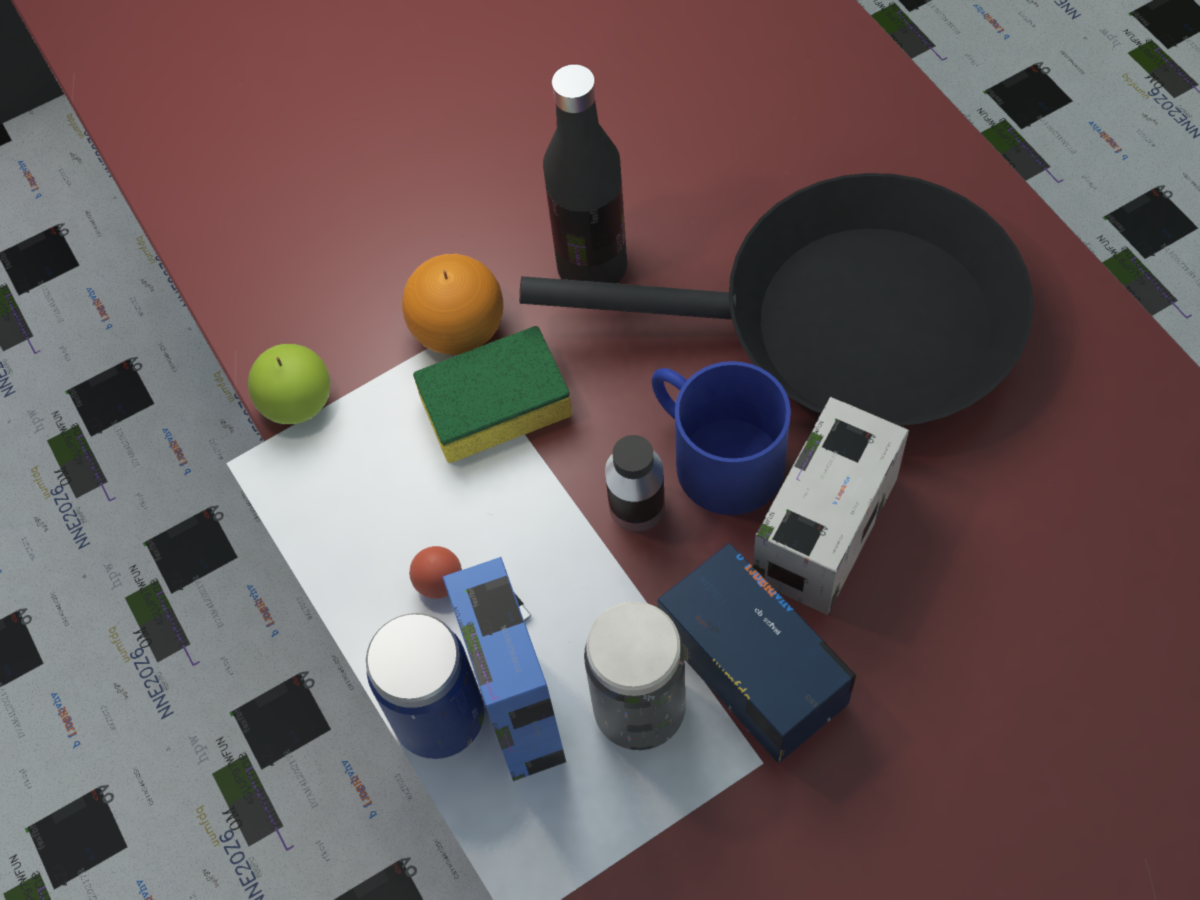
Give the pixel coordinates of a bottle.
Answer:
[584, 185]

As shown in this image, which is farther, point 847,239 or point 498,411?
point 847,239

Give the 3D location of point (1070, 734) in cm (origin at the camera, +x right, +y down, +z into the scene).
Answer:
(33.6, 20.3, 113.5)

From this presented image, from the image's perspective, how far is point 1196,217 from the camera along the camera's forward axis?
2310mm

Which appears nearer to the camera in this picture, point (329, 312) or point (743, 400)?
point (743, 400)

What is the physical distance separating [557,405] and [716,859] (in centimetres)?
37.0

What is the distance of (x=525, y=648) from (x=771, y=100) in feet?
2.071

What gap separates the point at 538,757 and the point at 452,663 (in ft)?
0.364

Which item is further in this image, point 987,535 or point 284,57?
point 284,57

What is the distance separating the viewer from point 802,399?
123.8cm

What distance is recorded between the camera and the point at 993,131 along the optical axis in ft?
7.881

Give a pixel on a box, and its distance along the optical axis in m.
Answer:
(506, 667), 1.004 m

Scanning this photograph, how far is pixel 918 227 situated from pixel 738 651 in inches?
16.95

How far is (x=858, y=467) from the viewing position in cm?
115.1

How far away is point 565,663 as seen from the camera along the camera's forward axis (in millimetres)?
1180

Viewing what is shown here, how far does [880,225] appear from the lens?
1.340m

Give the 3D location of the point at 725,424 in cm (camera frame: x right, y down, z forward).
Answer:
(10.0, -2.0, 126.2)

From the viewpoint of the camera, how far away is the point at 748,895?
1.094 meters

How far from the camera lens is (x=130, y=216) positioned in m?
2.416
